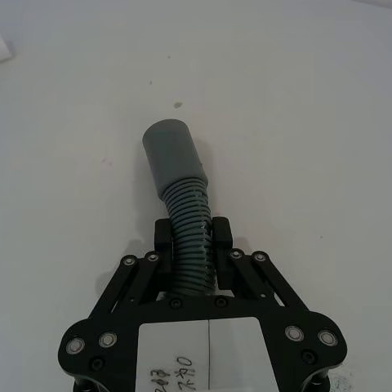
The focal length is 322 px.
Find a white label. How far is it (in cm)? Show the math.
Location: (207, 347)
Edges: (137, 354), (267, 354)
Apparent size = 267 - 137 = 130 px
Physical size ≈ 4.1 cm
Distance = focal length · physical size / apparent size = 322 · 4.1 / 130 = 10.2 cm
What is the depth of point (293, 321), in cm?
11.0
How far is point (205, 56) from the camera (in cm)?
21.3
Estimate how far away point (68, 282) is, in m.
0.155
